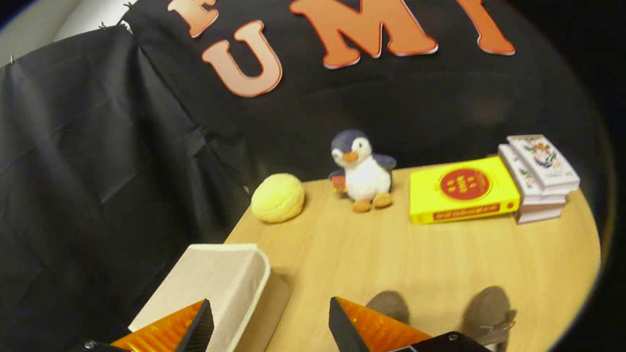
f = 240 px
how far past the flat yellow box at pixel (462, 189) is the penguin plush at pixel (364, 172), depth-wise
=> Approximately 12 centimetres.
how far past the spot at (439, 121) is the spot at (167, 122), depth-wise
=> Approximately 24 centimetres.
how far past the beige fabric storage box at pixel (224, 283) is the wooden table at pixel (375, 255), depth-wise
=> Approximately 14 centimetres.
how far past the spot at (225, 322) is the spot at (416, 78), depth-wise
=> Approximately 34 centimetres.
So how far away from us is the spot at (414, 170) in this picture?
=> Approximately 66 centimetres.
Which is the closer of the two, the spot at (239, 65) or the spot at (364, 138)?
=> The spot at (364, 138).
